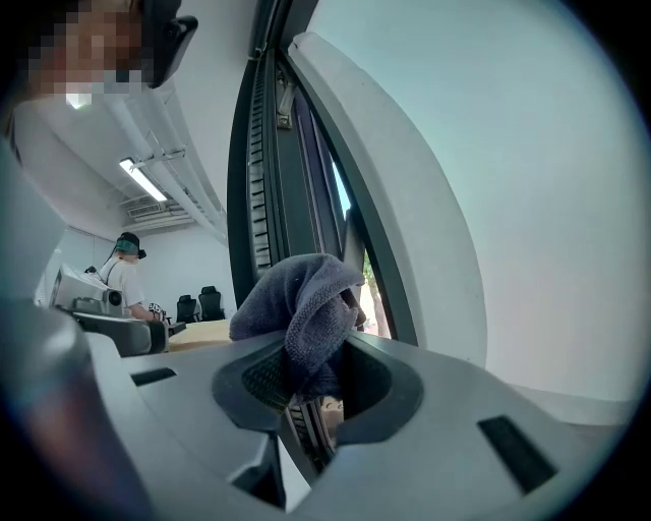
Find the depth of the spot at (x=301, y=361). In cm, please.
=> Approximately 8.0 cm.
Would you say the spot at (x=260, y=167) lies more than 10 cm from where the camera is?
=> Yep.
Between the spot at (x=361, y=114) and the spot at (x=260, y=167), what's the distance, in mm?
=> Approximately 162 mm.
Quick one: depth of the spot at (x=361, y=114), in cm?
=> Approximately 17.0 cm.
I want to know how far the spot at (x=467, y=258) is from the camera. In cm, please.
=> Approximately 12.0 cm.
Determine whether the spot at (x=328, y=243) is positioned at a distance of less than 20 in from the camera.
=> Yep.
